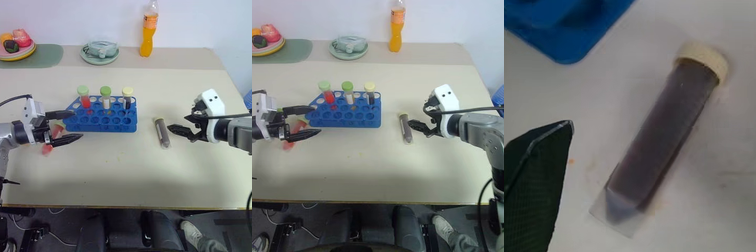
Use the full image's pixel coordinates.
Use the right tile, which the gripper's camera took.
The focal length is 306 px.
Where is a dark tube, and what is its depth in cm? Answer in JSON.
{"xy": [658, 132], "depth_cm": 18.3}
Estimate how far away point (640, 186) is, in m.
0.17
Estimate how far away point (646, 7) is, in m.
0.24
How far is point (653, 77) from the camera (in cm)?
21.7
